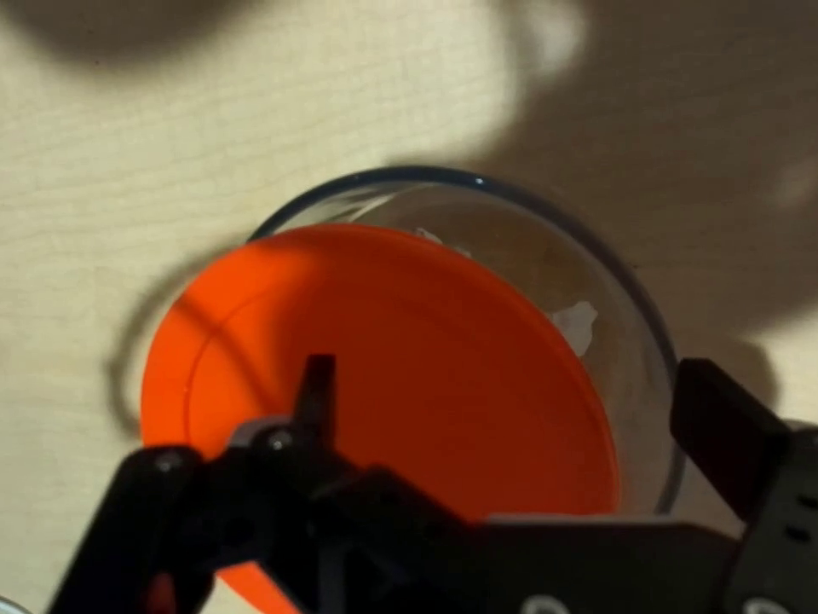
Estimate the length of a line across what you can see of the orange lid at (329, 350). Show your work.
True size: about 13.1 cm
Edges: (168, 313), (604, 415)
Size in pixels = sqrt((604 - 168)^2 + (415 - 313)^2) = 448 px
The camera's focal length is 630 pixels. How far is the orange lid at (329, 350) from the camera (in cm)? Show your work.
Distance from the camera = focal length * true size / size in pixels = 630 * 13.1 / 448 = 18.4 cm
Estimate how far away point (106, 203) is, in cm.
29.4
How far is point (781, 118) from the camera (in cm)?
19.7
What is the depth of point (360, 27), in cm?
23.0
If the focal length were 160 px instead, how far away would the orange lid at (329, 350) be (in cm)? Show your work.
Distance from the camera = focal length * true size / size in pixels = 160 * 13.1 / 448 = 4.7 cm
